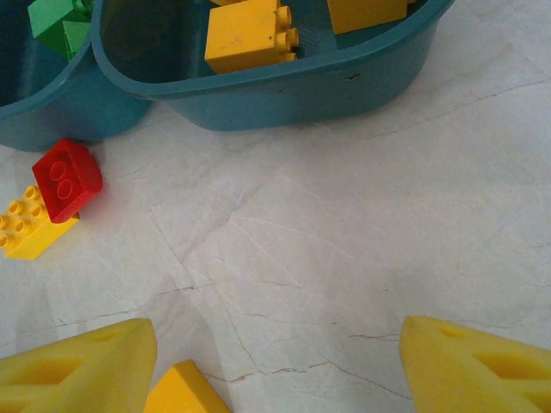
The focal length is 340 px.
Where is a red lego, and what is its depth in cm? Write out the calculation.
Pixel: (67, 178)
Edge pixels: (41, 194), (94, 159)
Apparent size = sqrt((94 - 41)^2 + (194 - 159)^2) = 64 px
Real size ≈ 3.9 cm
Distance = focal length * real size / apparent size = 340 * 3.9 / 64 = 20.7 cm
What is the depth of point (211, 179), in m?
0.20
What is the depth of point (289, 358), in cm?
16.2
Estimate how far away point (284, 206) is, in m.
0.18
